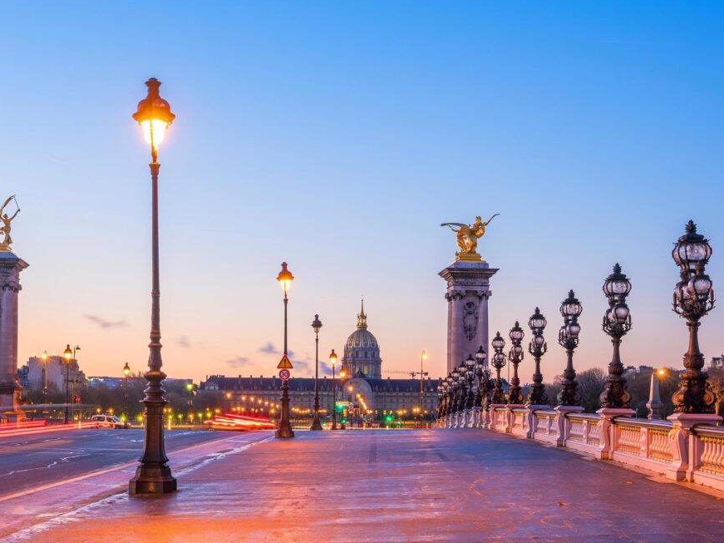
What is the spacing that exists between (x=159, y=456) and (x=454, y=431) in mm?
28521

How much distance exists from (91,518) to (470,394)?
5120cm

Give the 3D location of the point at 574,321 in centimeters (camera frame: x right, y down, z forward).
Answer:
(640, 150, 3054)

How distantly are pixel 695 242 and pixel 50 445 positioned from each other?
23.6 metres

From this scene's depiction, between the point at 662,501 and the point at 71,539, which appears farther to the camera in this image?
the point at 662,501

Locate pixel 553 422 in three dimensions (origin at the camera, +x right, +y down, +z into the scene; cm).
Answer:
(586, 464, 3112)

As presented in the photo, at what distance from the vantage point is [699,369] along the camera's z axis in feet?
59.3

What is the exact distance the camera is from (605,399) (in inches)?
938

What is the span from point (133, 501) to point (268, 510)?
2.45 metres

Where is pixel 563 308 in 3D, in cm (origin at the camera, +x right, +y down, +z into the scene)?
(603, 109, 3034)

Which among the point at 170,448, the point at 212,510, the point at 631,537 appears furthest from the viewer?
the point at 170,448

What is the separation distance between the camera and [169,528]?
1210 centimetres

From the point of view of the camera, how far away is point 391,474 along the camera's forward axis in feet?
63.8

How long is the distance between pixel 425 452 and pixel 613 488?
34.4 ft

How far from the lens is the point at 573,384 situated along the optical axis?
29.5 metres

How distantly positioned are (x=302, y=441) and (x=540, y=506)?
2348 centimetres

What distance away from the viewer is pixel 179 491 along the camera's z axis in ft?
54.2

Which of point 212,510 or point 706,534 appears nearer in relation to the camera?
point 706,534

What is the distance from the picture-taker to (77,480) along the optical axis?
63.4 ft

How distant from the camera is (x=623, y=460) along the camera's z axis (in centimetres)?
2189

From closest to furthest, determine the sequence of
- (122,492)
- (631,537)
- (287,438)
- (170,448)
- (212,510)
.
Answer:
(631,537) → (212,510) → (122,492) → (170,448) → (287,438)

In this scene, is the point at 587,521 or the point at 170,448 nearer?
the point at 587,521

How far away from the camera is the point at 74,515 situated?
44.2 feet
